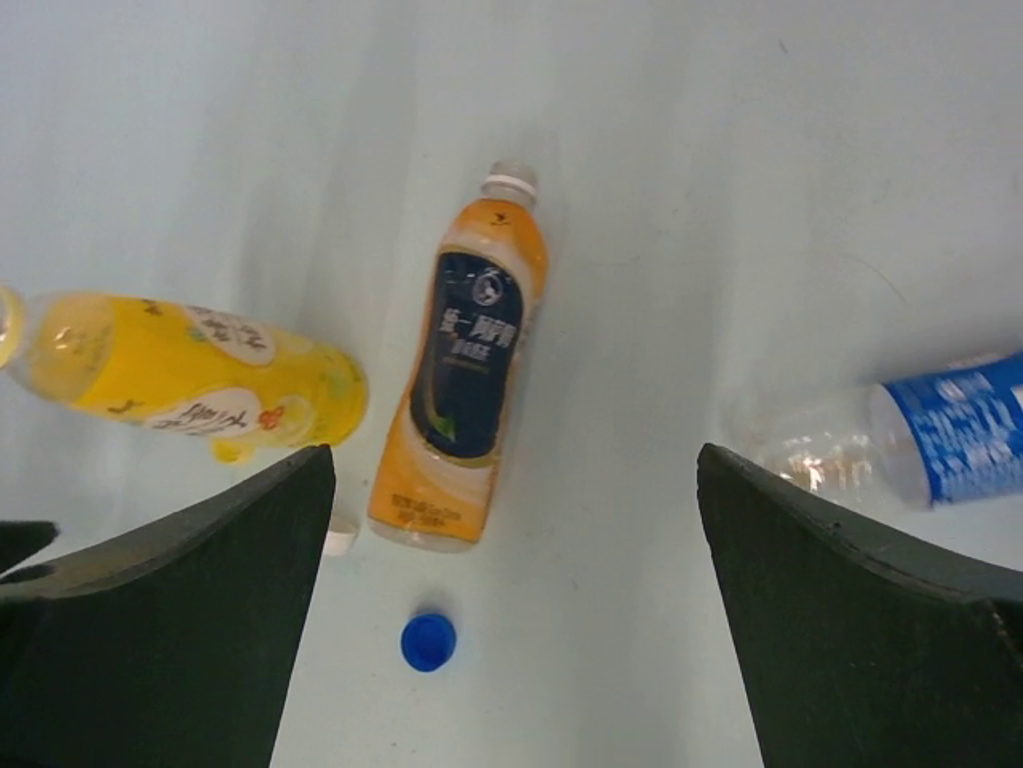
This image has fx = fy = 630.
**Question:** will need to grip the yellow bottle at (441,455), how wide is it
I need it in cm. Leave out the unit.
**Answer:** 5.1

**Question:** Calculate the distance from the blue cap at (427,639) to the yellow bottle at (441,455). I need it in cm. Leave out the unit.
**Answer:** 11.9

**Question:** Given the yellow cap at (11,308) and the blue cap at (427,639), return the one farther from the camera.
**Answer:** blue cap

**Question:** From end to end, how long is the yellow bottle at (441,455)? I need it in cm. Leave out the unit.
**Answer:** 21.3

